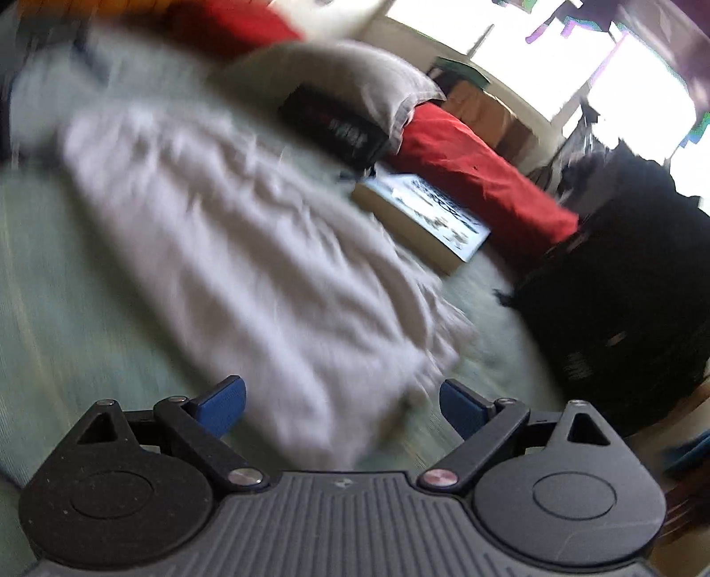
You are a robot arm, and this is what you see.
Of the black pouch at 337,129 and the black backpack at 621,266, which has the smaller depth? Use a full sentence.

Depth-wise, of the black pouch at 337,129 and the black backpack at 621,266, the nearer is the black backpack.

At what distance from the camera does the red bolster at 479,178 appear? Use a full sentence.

The range from the camera to the red bolster at 479,178 is 64.0 cm.

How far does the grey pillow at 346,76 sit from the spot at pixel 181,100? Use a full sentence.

The distance of the spot at pixel 181,100 from the grey pillow at 346,76 is about 32.4 cm.

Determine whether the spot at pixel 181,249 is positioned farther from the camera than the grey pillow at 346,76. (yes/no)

no

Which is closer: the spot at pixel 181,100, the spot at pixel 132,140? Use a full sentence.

From the camera's viewpoint, the closer of the spot at pixel 181,100 and the spot at pixel 132,140 is the spot at pixel 132,140.

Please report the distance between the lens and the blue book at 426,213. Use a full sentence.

The z-distance from the camera to the blue book at 426,213 is 47.7 cm.

